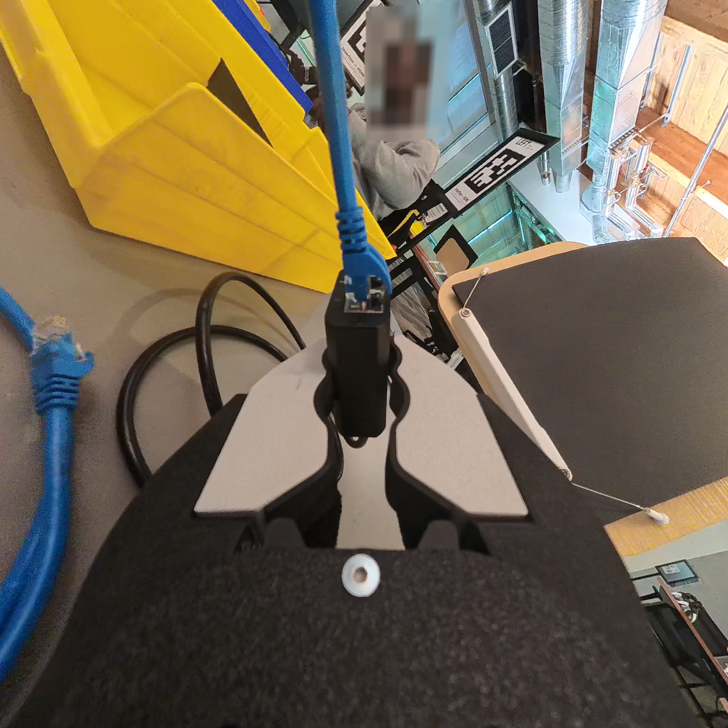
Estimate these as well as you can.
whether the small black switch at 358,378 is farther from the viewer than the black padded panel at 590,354 No
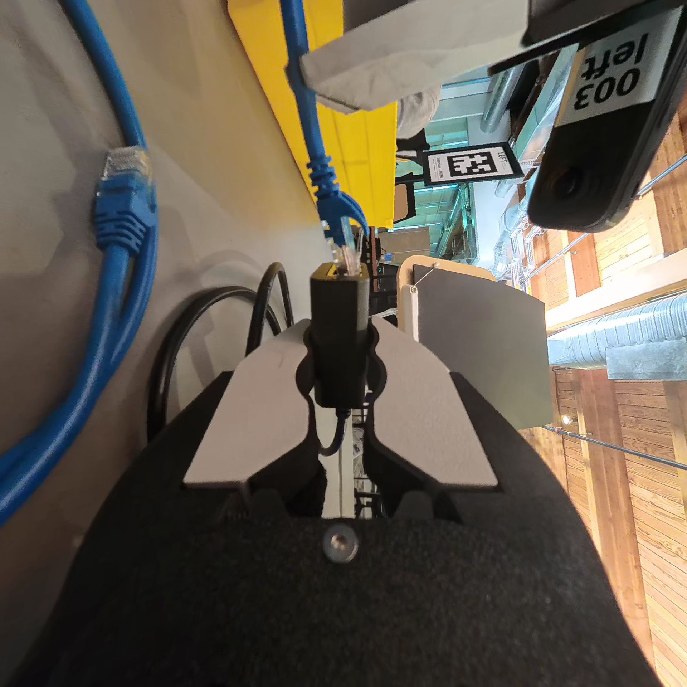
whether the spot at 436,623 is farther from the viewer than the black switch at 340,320 No
